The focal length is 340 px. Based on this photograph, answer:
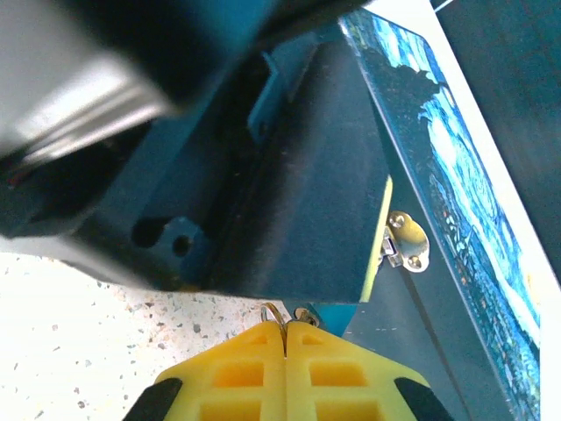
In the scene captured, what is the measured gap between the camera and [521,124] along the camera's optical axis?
48.2 centimetres

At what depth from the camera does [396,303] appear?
12.8 cm

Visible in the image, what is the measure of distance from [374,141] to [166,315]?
107mm

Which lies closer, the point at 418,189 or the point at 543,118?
the point at 418,189

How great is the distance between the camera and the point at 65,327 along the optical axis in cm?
11.7

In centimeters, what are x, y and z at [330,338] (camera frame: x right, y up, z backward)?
(1.1, -2.9, -8.0)

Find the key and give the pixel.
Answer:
(273, 312)

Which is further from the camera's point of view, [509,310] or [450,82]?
[450,82]

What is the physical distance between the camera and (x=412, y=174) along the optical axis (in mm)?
119

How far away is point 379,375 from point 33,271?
0.378 ft

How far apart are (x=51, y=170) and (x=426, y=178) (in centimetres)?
11.9

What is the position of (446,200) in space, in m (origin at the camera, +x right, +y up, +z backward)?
(0.066, 0.005, -0.138)

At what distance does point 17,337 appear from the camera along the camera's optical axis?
0.355ft

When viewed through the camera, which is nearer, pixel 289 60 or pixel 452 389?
pixel 289 60

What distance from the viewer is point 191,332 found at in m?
0.143

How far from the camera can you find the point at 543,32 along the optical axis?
0.436 metres

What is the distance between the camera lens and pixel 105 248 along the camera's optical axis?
0.038 metres

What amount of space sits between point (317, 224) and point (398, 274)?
0.074 metres
